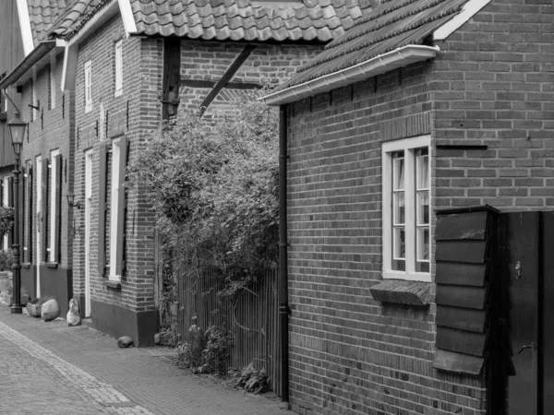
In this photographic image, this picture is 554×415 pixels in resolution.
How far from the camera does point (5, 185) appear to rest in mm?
36156

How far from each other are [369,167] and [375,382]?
179cm

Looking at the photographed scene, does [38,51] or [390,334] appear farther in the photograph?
[38,51]

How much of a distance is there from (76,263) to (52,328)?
1.60m

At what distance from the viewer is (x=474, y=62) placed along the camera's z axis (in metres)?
8.50

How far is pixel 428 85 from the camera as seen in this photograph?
8.59 meters

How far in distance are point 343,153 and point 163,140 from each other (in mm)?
6625

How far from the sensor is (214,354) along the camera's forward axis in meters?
14.3

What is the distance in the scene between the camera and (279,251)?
12086 mm

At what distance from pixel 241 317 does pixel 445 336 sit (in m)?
5.55

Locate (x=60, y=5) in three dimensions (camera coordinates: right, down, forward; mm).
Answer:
(-5422, -5052, 29375)

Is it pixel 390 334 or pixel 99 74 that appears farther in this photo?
pixel 99 74

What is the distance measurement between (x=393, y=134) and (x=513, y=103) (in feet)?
3.61

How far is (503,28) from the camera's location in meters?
8.52

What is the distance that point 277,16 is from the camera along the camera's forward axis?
725 inches

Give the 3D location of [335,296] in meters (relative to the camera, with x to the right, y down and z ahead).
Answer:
(0.53, 0.81, 10.64)

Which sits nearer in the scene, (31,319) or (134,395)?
(134,395)

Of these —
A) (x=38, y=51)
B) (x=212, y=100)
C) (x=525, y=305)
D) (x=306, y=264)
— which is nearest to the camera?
(x=525, y=305)

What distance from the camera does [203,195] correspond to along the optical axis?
13938mm

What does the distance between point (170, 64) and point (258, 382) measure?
668 cm

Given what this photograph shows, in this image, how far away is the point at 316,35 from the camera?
59.8 feet

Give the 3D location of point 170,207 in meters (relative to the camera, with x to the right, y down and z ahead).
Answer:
(-1.47, -0.01, 16.12)

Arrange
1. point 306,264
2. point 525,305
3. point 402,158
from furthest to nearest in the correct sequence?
point 306,264, point 402,158, point 525,305
